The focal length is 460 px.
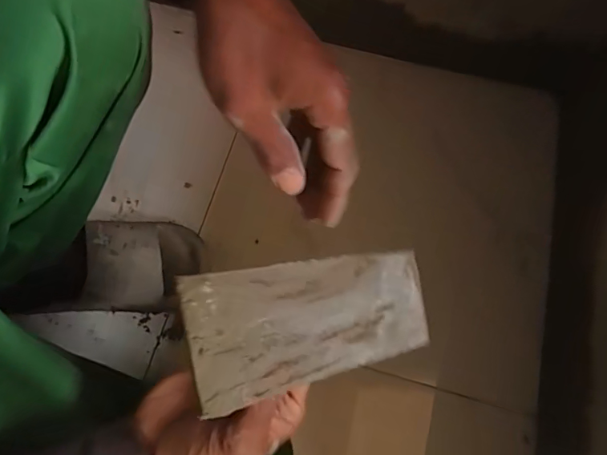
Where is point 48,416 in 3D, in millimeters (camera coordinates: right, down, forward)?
(-209, 155, 372)

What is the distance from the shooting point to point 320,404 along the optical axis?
61.3 cm

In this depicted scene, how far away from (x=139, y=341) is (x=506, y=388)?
471 mm

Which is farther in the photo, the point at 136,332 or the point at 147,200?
the point at 147,200

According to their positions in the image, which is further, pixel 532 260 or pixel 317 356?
pixel 532 260

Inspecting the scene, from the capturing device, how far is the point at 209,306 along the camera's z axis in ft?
0.86

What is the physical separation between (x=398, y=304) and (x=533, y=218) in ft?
1.48

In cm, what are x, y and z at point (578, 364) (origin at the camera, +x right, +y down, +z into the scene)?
(34.7, 17.4, 60.3)

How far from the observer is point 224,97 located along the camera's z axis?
0.26 meters

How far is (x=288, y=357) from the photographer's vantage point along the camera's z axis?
0.27m

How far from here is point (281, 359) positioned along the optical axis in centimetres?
27.2

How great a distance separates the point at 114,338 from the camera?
572 millimetres

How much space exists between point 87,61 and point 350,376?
508 millimetres

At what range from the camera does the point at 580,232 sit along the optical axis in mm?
648

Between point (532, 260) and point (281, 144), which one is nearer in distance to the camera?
point (281, 144)

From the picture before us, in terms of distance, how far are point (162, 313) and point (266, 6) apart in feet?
1.45

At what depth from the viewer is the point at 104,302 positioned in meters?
0.55

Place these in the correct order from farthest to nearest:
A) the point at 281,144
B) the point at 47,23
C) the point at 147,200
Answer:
the point at 147,200, the point at 281,144, the point at 47,23

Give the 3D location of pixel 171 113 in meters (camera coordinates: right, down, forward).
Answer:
(-0.193, -0.166, 0.668)

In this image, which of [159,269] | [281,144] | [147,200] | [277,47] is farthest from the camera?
[147,200]

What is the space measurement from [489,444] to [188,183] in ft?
1.72

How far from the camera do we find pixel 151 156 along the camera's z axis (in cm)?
67.0

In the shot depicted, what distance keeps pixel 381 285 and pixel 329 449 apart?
1.267ft
